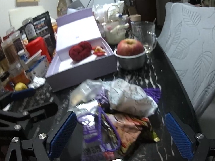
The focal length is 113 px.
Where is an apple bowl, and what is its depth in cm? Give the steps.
Position in the image: (131, 61)
Edge pixels: (117, 59), (145, 58)
Span in the image = √((145 - 117)² + (59 - 58)²) = 28 px
Physical span ≈ 8.1 cm
Depth = focal length × physical span / span in the image = 113 × 8.1 / 28 = 32.7 cm
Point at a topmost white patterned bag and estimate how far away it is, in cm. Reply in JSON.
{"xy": [129, 99], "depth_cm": 16.9}
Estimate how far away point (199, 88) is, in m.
0.312
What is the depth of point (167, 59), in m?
0.367
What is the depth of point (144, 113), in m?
0.180
